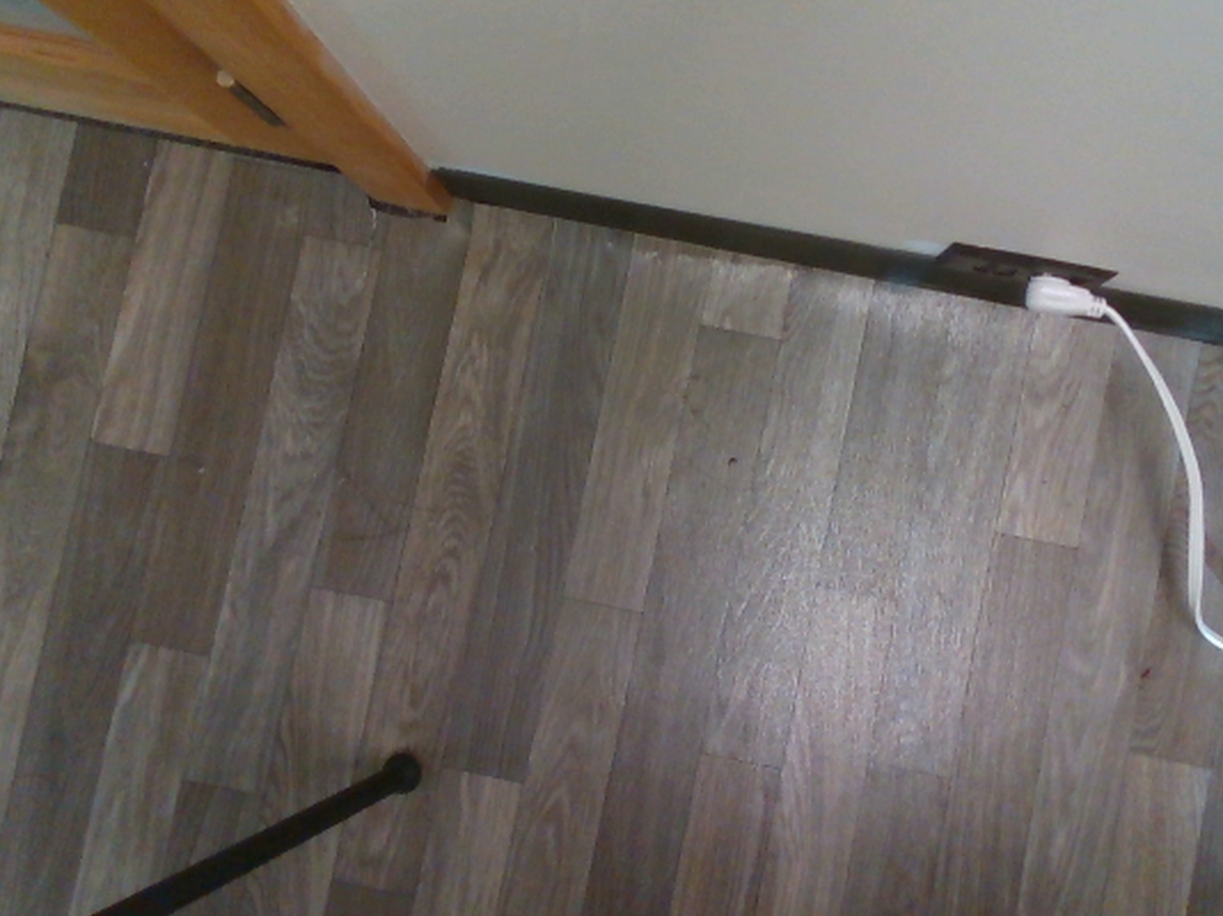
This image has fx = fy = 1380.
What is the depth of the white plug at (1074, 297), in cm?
125.9
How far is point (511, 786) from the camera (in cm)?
129.1
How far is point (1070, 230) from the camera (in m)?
1.04
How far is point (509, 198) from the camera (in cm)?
127.8
